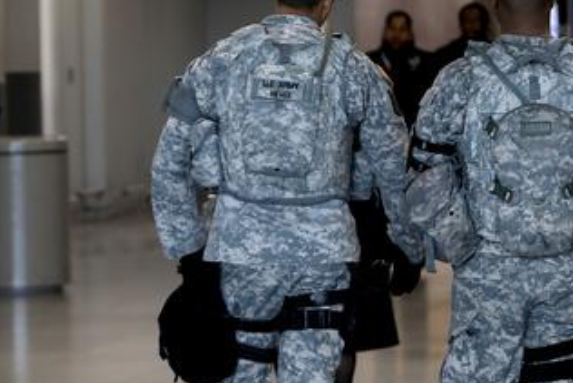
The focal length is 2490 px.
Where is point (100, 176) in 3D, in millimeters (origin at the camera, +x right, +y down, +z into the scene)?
(-1622, -127, 21756)

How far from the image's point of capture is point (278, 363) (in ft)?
22.1

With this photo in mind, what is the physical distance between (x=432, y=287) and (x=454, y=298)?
28.1 ft

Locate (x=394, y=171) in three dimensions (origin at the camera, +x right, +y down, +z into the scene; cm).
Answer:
(29, -5, 680)

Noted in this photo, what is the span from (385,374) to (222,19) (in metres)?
13.1

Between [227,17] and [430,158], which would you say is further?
[227,17]

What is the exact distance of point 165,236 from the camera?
6.77m

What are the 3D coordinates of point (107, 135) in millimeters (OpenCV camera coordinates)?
(-1565, -493, 21853)

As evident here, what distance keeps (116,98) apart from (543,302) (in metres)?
16.0

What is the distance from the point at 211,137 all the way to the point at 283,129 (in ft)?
0.84

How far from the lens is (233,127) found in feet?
22.0

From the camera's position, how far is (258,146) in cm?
666

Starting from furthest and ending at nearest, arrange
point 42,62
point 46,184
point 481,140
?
point 42,62 → point 46,184 → point 481,140

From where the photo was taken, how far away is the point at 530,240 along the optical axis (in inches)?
244

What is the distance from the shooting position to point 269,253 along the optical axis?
21.8 ft

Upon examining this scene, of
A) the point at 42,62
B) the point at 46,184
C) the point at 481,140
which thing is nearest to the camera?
the point at 481,140

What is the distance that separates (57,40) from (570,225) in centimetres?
1536

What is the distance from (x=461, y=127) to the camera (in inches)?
250

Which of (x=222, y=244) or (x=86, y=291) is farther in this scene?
(x=86, y=291)

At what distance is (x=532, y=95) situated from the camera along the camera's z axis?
626cm

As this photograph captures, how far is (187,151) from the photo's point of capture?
268 inches

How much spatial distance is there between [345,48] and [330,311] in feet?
2.39
